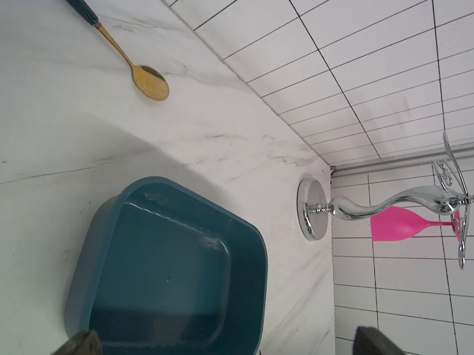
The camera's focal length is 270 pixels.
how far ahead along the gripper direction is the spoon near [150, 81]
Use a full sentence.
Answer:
The gripper's remaining advance to be level with the spoon near [150, 81] is 29.9 cm.
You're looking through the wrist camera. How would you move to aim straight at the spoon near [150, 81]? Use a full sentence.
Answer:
In the wrist camera view, aligning the jaws with the spoon near [150, 81] takes a move of 8.5 cm to the left and 4.4 cm up.
